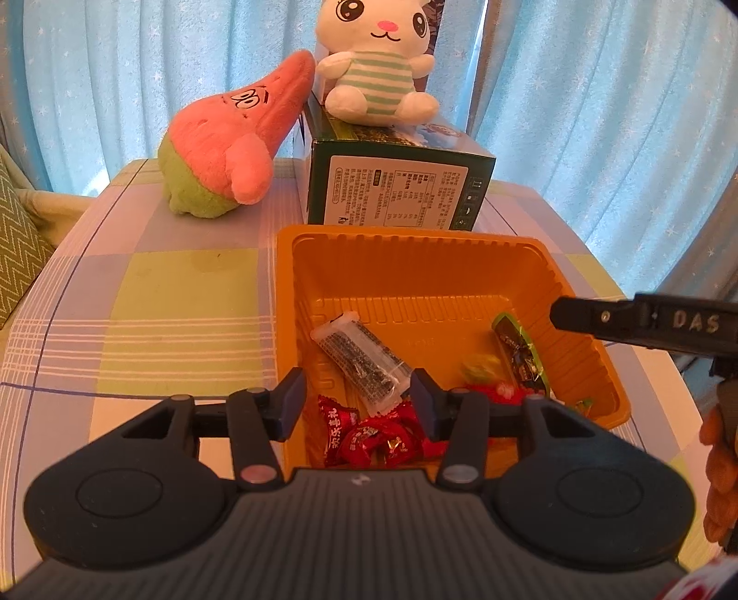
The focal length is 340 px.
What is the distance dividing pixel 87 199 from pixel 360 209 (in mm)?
786

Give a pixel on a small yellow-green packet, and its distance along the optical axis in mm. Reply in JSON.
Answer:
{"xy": [480, 369], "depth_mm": 281}

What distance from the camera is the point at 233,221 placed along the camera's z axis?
38.7cm

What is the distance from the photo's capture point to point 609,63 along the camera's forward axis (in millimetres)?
452

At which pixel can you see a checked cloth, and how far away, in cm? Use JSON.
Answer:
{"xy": [162, 300], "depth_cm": 28.7}

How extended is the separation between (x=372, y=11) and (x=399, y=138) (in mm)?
137

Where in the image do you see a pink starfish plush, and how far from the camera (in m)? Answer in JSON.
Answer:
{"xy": [231, 148], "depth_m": 0.328}

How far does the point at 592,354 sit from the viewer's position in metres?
0.252

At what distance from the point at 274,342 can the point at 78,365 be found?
0.185m

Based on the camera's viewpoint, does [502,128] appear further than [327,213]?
Yes

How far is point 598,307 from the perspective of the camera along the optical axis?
6.11 inches

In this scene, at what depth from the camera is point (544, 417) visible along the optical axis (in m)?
0.082

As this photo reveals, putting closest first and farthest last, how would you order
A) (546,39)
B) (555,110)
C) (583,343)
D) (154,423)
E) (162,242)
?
1. (154,423)
2. (583,343)
3. (162,242)
4. (546,39)
5. (555,110)

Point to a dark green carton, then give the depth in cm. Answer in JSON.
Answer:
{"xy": [397, 185], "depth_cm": 34.3}

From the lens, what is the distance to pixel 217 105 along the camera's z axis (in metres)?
0.336

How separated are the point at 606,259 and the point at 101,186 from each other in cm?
147.7

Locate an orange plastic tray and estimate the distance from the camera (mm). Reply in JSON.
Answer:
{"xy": [415, 259], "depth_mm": 310}

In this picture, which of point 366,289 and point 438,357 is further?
point 366,289

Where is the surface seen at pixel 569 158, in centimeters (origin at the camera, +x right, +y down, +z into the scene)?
(46.0, -29.8, 62.3)

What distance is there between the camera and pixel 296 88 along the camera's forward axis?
360mm

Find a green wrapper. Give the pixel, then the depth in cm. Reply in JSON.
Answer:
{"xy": [519, 353], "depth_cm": 28.2}

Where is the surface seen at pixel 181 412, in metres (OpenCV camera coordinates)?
(-0.049, 0.032, 0.080)

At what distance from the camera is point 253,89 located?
1.191 ft
